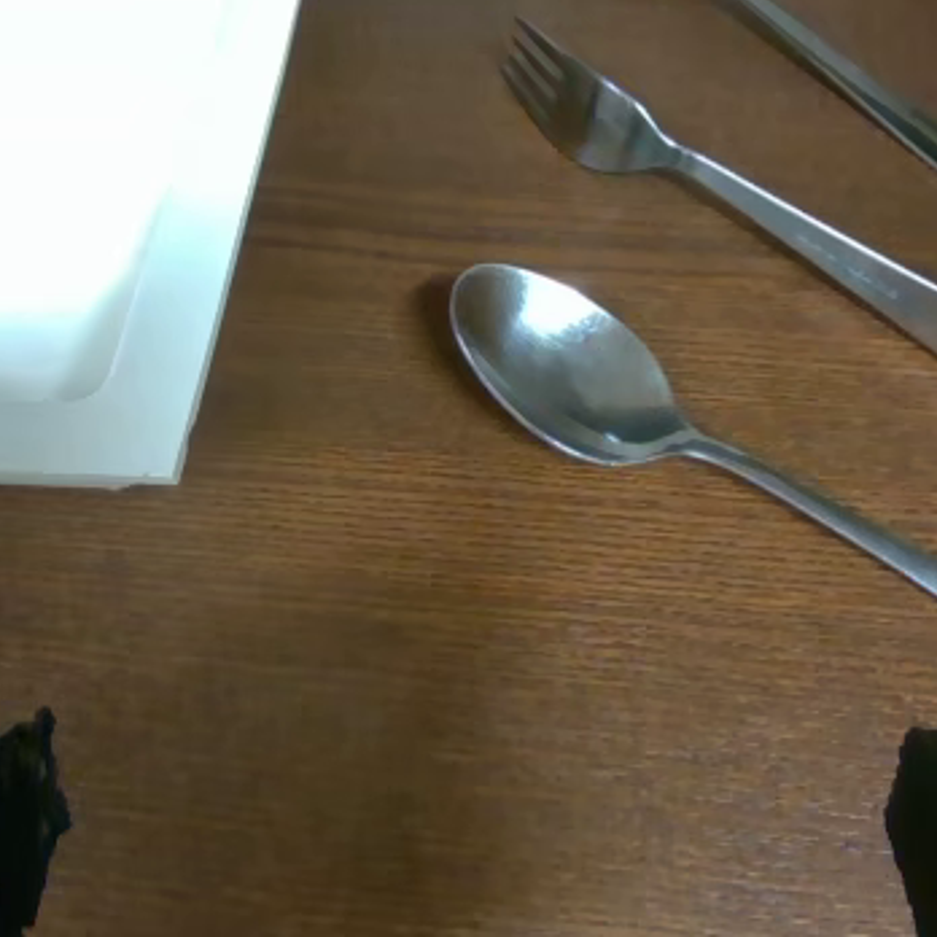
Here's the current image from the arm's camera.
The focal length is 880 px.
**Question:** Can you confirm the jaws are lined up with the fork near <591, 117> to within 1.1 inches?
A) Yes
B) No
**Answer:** B) No

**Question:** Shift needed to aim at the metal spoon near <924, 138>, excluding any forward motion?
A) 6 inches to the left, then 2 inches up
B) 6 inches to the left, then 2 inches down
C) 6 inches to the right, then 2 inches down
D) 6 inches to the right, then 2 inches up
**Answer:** D) 6 inches to the right, then 2 inches up

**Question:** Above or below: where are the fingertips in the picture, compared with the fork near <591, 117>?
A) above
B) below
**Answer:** B) below

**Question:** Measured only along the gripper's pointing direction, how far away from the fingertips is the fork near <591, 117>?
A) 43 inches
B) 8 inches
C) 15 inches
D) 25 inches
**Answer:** B) 8 inches

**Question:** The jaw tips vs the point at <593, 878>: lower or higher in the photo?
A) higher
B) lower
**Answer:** A) higher

